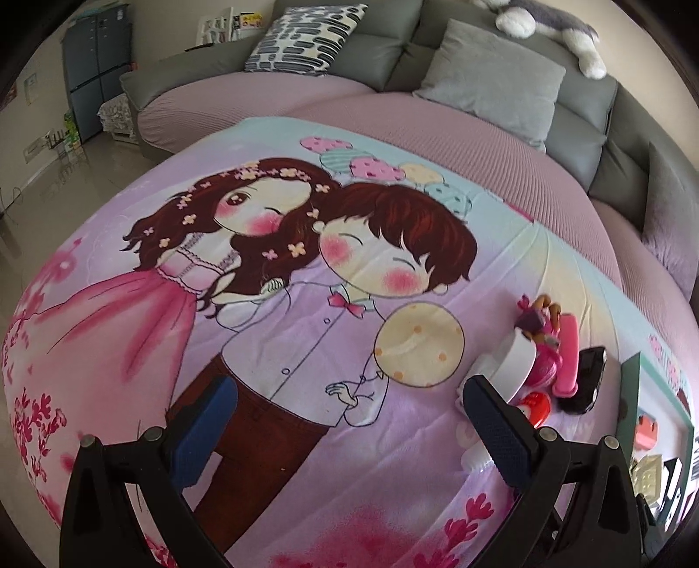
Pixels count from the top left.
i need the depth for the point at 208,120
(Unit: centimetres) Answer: approx. 50.2 cm
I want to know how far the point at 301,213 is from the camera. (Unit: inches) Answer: approx. 8.6 in
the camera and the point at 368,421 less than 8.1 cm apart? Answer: no
